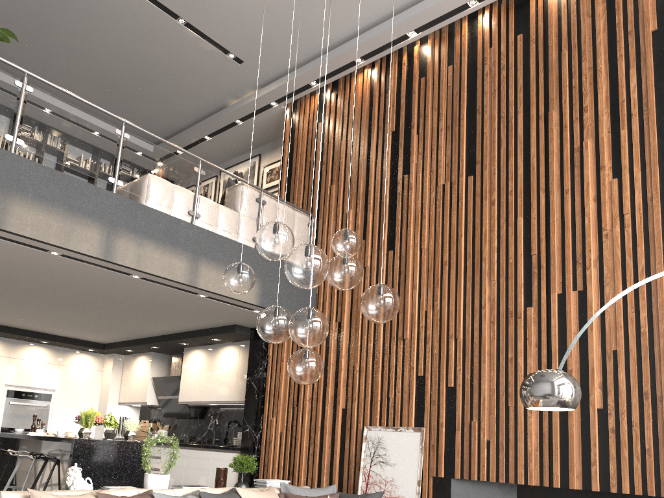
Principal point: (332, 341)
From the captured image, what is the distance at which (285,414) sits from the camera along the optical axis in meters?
6.71

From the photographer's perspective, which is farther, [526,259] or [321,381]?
[321,381]

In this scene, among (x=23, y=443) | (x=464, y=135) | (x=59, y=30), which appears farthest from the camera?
(x=23, y=443)

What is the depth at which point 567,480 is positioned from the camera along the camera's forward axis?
4.53m

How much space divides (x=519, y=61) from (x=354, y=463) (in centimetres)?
430

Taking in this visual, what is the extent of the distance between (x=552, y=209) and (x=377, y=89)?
2.83 meters

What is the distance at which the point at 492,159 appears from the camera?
215 inches

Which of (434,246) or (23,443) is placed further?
(23,443)

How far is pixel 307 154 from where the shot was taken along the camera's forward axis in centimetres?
732

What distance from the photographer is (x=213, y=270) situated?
18.4ft

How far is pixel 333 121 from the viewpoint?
7.08 m

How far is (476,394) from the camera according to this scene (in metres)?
5.16

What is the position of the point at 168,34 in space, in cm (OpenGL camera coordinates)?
(-196, 367, -679)

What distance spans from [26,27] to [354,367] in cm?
567

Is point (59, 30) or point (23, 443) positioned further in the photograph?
point (23, 443)

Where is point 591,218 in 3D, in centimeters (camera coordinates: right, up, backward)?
(218, 103, -476)

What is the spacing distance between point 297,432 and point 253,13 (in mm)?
4754

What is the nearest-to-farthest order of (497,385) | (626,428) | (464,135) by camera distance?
(626,428) → (497,385) → (464,135)

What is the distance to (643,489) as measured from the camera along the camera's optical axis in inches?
164

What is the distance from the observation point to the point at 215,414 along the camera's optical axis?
8368mm

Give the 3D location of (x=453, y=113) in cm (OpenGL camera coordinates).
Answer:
(126, 237, -590)

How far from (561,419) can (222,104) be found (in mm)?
6350

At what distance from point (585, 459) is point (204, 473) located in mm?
4708
